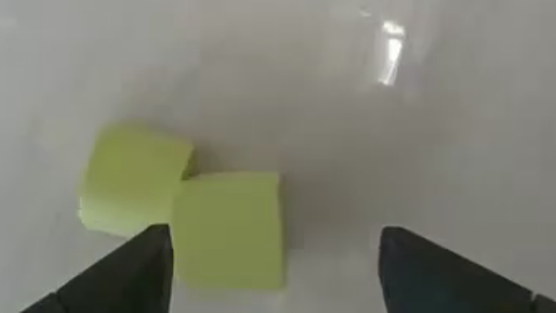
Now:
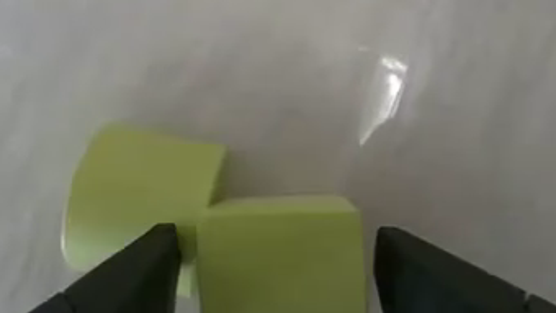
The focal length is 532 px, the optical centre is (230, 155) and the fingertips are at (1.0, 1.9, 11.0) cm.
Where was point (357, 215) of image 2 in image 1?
[281, 184]
